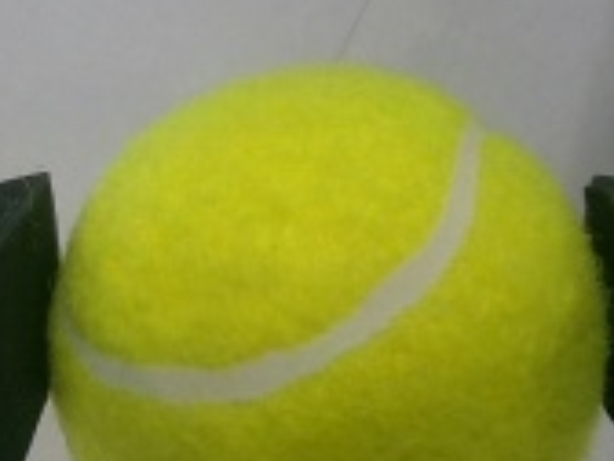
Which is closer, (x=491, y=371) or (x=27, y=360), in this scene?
(x=491, y=371)

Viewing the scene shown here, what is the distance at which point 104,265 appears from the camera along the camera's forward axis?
0.238 ft

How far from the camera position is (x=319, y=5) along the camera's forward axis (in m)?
0.213

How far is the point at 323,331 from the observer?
0.208 ft

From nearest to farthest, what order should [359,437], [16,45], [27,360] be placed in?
[359,437]
[27,360]
[16,45]

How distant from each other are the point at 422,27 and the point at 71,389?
166 mm

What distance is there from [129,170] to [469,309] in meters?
0.035

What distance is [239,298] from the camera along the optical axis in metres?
0.065

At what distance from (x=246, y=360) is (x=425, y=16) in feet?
0.568

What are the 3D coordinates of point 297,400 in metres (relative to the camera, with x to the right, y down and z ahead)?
(-0.001, 0.014, 0.063)

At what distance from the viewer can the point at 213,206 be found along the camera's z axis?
6.8cm

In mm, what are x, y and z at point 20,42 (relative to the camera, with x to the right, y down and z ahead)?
(-68, -44, 188)

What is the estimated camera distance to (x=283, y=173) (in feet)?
0.226

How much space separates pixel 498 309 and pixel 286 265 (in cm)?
1.8

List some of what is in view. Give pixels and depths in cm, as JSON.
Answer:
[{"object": "tennis ball", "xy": [330, 345], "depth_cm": 6.3}]

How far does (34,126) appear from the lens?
0.178 meters

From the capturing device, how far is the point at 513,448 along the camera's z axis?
0.069 metres

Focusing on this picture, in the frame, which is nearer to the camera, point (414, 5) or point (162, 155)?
point (162, 155)
